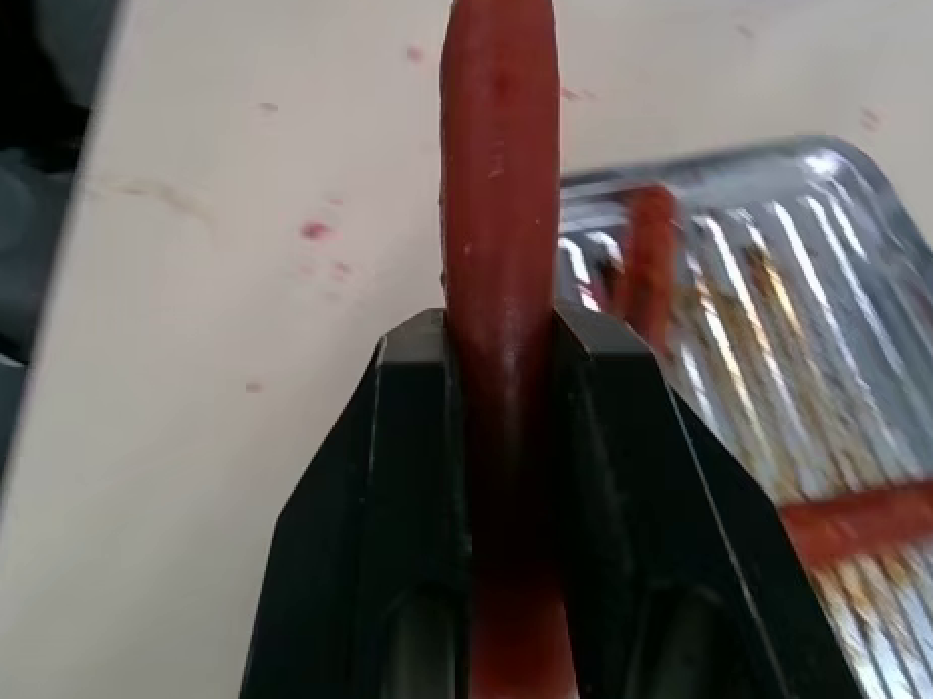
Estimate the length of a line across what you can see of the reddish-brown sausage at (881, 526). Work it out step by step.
True span ≈ 1.5 cm
Opposite edges: (874, 488), (886, 551)
Span in pixels = √((886 - 874)² + (551 - 488)²) = 64 px
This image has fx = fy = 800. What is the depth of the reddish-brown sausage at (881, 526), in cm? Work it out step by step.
Distance = focal length × true span / span in pixels = 800 × 1.5 / 64 = 18.8 cm
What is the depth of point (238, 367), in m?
0.24
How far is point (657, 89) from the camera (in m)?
0.29
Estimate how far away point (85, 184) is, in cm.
27.0
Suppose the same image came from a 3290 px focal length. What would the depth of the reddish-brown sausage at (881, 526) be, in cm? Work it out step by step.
Distance = focal length × true span / span in pixels = 3290 × 1.5 / 64 = 77.1 cm
